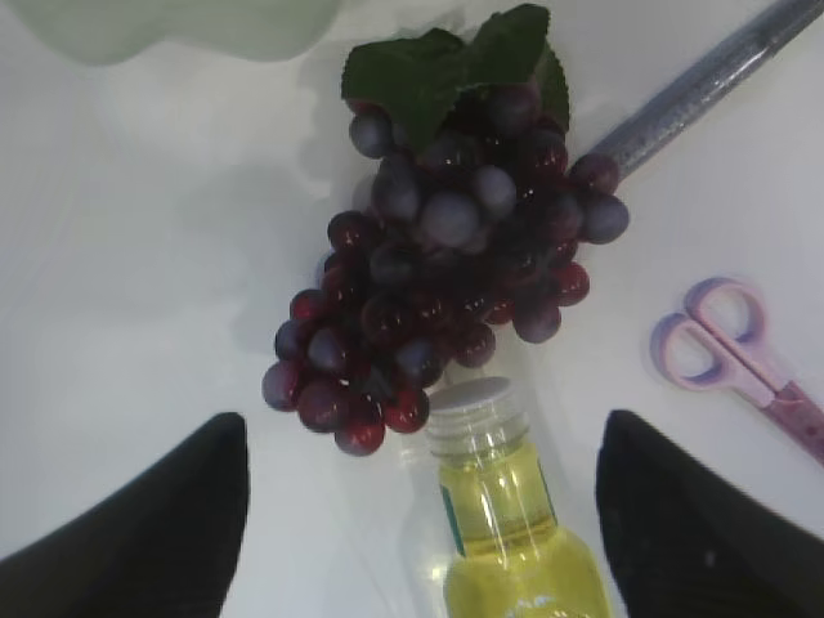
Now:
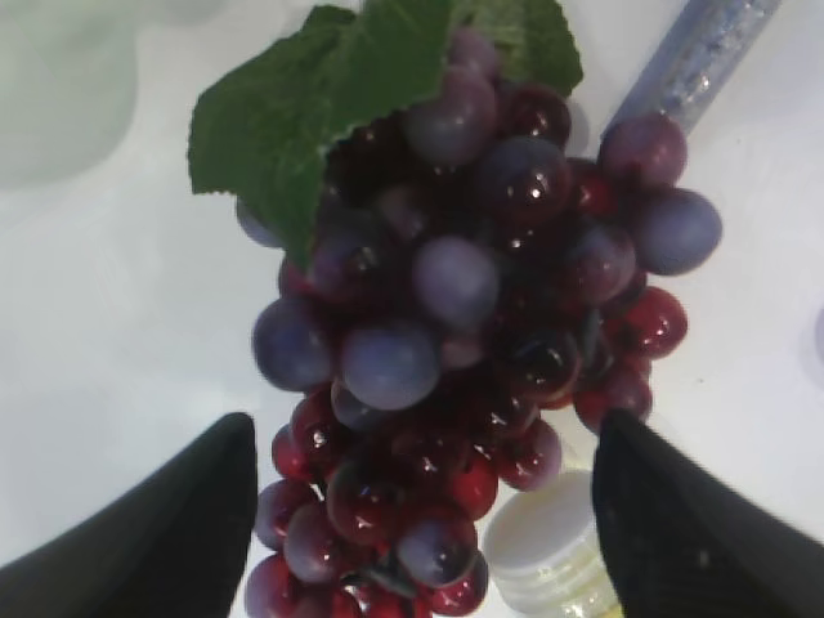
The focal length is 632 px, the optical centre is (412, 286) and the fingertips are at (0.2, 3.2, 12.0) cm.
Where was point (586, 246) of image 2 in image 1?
[562, 204]
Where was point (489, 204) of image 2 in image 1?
[521, 160]
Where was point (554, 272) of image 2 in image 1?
[537, 217]
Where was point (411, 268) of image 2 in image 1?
[471, 178]
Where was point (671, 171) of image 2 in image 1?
[609, 188]
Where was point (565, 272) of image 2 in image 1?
[545, 217]
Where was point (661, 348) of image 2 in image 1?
[572, 297]
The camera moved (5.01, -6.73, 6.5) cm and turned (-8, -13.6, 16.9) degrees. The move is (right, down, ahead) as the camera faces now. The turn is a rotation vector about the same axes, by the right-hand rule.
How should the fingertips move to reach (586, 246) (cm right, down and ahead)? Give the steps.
Same point in image 1: (562, 204)
Lens distortion: small
Without the rotation = (562, 204) rotated by (8, 13.6, -16.9) degrees = (690, 32)
Parallax in y = 32 - 246 = -214 px
Pixels from centre = 32 - 286 = -254 px
Depth = (focal length × move down - pixels from centre × move ahead) / parallax = (632 × (-6.73) - (-254) × 6.5) / (-214) = (-4253.36 - (-1651)) / (-214) = -2602.36 / (-214) = 12.2 cm
Right of the camera = (x - centre x) × depth / focal length = (586 - 412) × 12.2 / 632 = 3.4 cm
Down from the camera = (y - centre y) × depth / focal length = (246 - 286) × 12.2 / 632 = -0.8 cm
Offset = (right, down, depth) - fingertips = (3.4, -0.8, 12.2) - (0.2, 3.2, 12.0) = (3.2, -4.0, 0.2) cm
If I closed now, would that point be between the fingertips? no
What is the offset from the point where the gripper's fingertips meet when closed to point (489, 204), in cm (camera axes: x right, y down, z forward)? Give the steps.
Same point in image 1: (521, 160)
Lens distortion: small
Without the rotation = (521, 160) rotated by (8, 13.6, -16.9) degrees = (630, 1)
Parallax in y = 1 - 204 = -203 px
Pixels from centre = 1 - 286 = -285 px
Depth = (focal length × move down - pixels from centre × move ahead) / parallax = (632 × (-6.73) - (-285) × 6.5) / (-203) = (-4253.36 - (-1852.5)) / (-203) = -2400.86 / (-203) = 11.8 cm
Right of the camera = (x - centre x) × depth / focal length = (489 - 412) × 11.8 / 632 = 1.4 cm
Down from the camera = (y - centre y) × depth / focal length = (204 - 286) × 11.8 / 632 = -1.5 cm
Offset = (right, down, depth) - fingertips = (1.4, -1.5, 11.8) - (0.2, 3.2, 12.0) = (1.2, -4.7, -0.2) cm
If I closed now, would that point be between the fingertips? no
